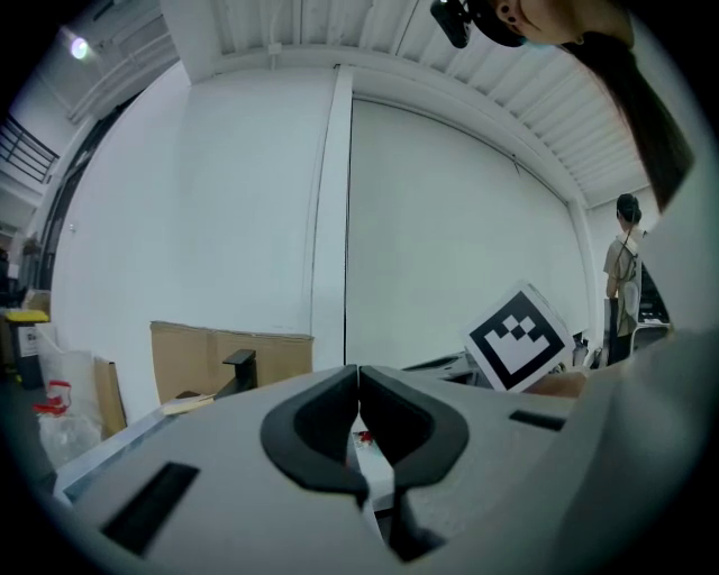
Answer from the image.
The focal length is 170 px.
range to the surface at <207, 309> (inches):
17.6
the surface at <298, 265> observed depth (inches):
20.6
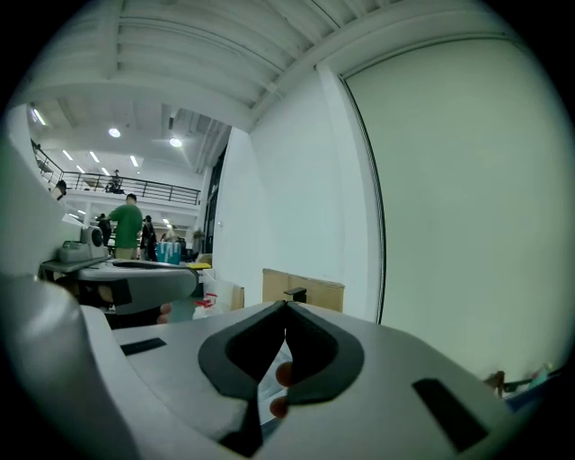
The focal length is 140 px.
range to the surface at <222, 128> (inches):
154.8
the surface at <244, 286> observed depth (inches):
47.0
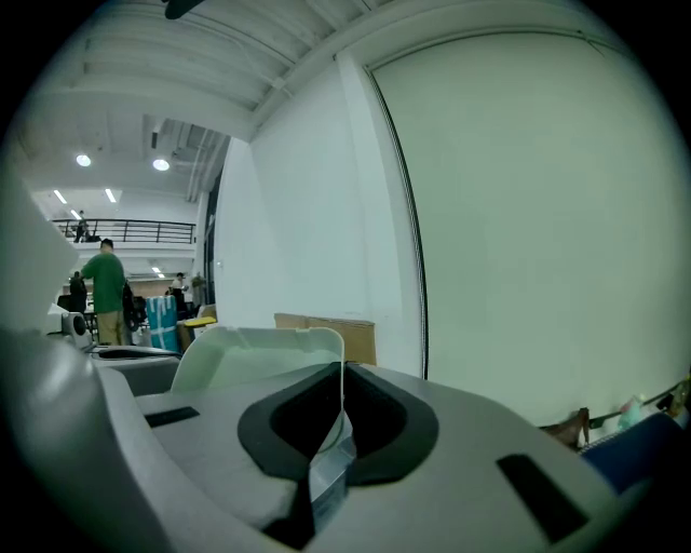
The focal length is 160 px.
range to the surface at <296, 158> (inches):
31.1
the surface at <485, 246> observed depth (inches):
18.6
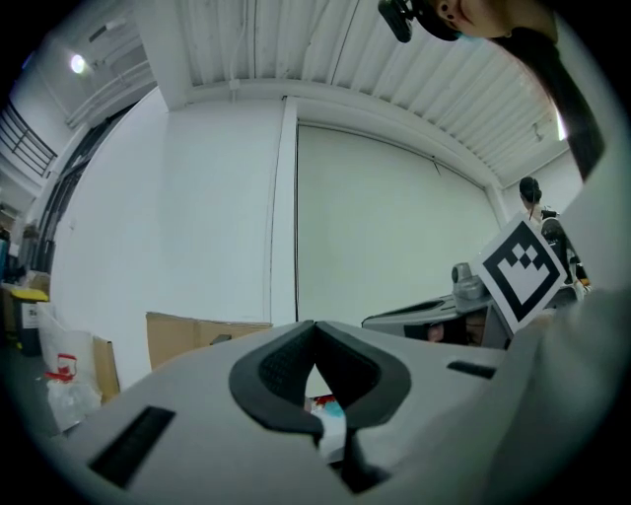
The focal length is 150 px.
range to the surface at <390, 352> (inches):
2.3
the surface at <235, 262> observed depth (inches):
24.2
